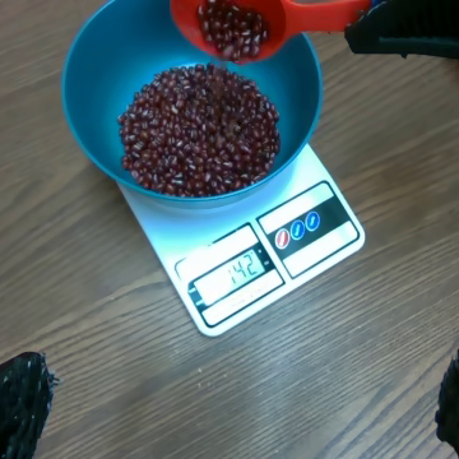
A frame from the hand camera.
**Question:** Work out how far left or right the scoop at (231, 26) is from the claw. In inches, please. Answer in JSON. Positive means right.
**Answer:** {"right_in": -0.4}

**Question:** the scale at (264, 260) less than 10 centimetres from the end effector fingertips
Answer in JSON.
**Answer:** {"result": false}

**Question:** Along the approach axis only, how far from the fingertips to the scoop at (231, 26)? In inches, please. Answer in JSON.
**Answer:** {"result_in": 7.0}

